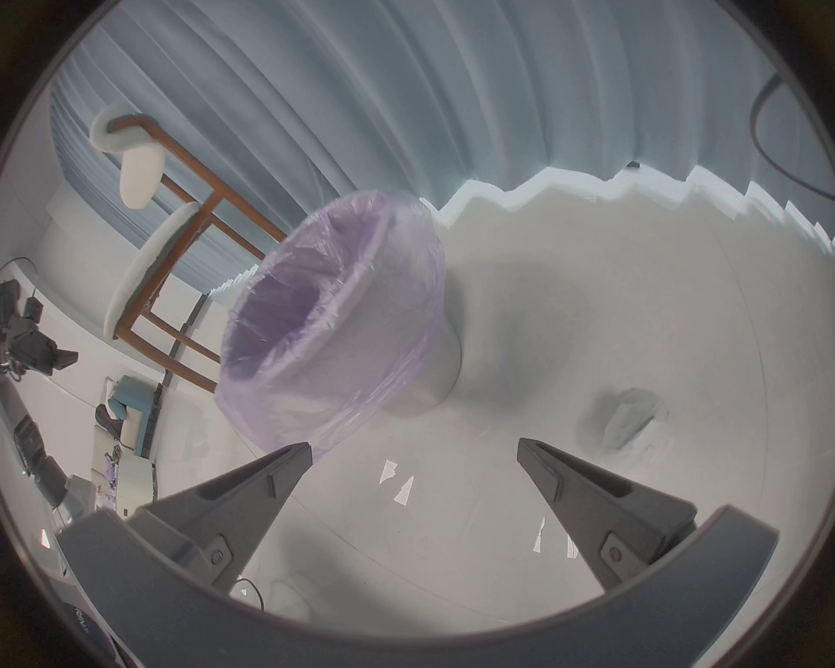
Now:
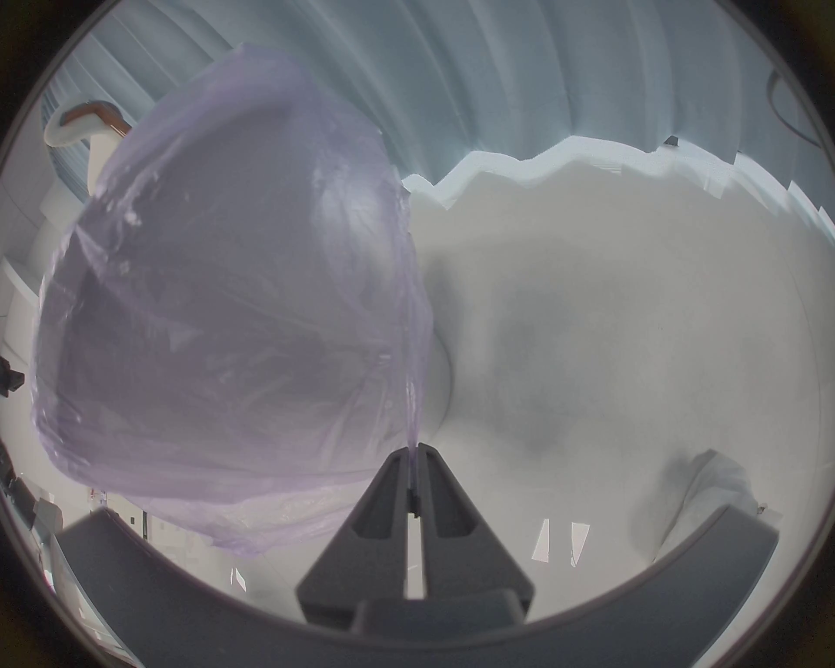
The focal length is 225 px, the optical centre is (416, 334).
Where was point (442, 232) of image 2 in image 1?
[447, 249]
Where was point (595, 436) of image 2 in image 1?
[549, 375]
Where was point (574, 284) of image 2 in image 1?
[537, 284]
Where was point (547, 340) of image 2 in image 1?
[518, 320]
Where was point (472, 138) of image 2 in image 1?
[468, 171]
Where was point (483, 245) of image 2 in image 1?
[477, 259]
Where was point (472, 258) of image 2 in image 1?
[468, 268]
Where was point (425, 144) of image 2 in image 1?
[432, 179]
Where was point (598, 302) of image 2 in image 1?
[552, 294]
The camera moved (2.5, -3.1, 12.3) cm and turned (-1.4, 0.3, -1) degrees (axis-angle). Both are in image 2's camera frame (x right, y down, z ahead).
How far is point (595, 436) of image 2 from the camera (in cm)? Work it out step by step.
In image 1: (549, 375)
Lens distortion: too large to triangulate
Estimated depth ≈ 14.0 cm
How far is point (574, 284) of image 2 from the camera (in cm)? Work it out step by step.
In image 1: (537, 284)
Lens distortion: too large to triangulate
Estimated depth ≈ 20.6 cm
